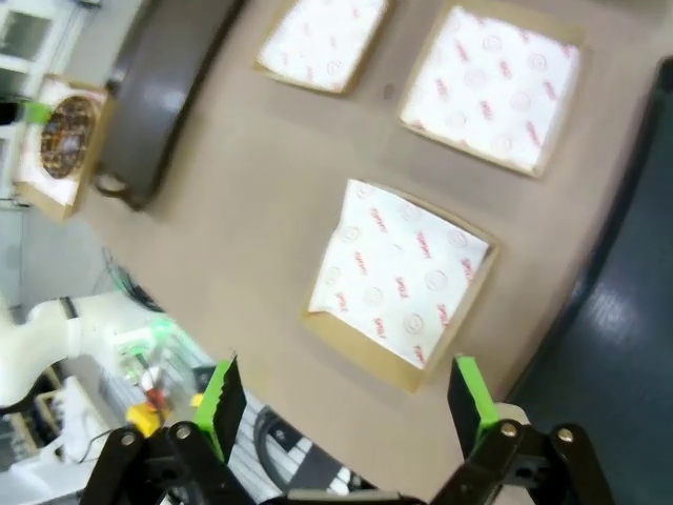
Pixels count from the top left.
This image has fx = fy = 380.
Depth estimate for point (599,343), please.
25.0 centimeters
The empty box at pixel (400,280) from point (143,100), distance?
48.8 centimeters
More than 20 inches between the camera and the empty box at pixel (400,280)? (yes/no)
no
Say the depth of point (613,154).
24.6 centimeters
